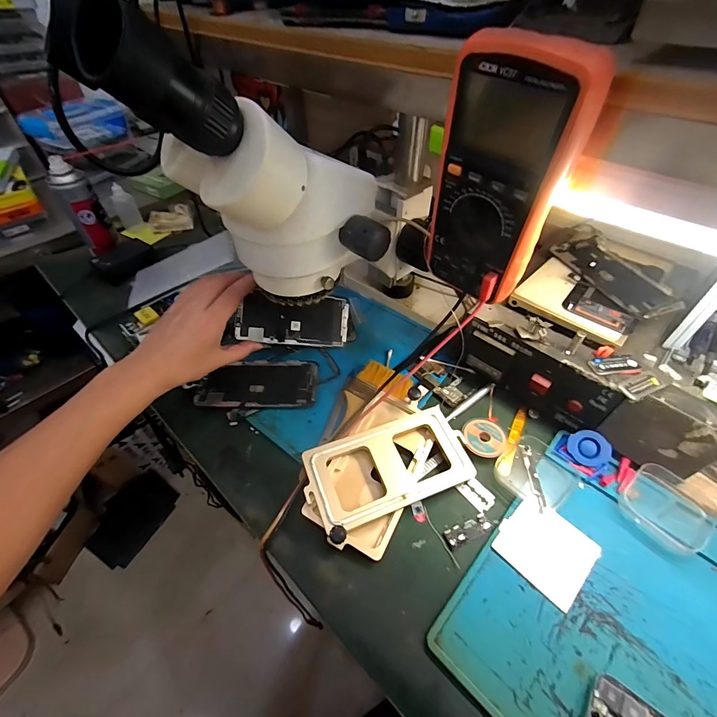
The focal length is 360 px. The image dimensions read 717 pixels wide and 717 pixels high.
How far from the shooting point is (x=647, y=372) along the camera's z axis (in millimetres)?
329

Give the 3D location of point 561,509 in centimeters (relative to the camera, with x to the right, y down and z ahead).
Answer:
(18.4, 13.7, 32.5)

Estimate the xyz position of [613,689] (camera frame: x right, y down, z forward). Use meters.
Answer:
(0.175, 0.226, 0.246)

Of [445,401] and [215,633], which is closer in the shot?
[445,401]

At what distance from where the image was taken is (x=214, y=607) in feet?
3.028

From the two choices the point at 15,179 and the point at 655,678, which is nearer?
the point at 655,678

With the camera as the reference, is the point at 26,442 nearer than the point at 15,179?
Yes

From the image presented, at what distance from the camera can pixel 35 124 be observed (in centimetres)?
68.9

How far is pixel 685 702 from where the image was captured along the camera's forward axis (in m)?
0.245

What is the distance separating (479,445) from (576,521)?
0.334ft

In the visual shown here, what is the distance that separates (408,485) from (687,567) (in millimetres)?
234

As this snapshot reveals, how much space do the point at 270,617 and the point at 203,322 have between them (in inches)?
35.23

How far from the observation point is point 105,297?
0.517 m

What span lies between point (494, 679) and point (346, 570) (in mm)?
126

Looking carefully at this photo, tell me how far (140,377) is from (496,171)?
0.348 metres

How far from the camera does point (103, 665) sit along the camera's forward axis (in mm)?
846

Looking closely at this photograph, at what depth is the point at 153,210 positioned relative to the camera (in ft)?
2.251

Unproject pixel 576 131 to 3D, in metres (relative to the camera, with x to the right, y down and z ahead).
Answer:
(0.128, -0.133, 0.210)

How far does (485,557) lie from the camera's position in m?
0.305

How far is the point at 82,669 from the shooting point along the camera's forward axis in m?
0.840

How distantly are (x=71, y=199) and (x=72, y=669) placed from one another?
1.039 metres

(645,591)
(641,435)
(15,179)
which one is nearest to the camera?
(645,591)

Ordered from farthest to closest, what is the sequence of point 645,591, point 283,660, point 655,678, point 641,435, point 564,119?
point 283,660 → point 641,435 → point 645,591 → point 655,678 → point 564,119
